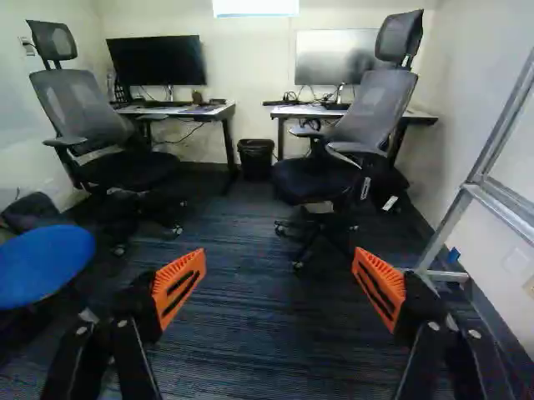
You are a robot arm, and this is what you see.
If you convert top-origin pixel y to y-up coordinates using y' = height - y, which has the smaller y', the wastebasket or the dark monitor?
The wastebasket
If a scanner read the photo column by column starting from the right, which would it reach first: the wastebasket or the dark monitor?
The wastebasket
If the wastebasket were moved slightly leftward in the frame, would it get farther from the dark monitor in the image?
No
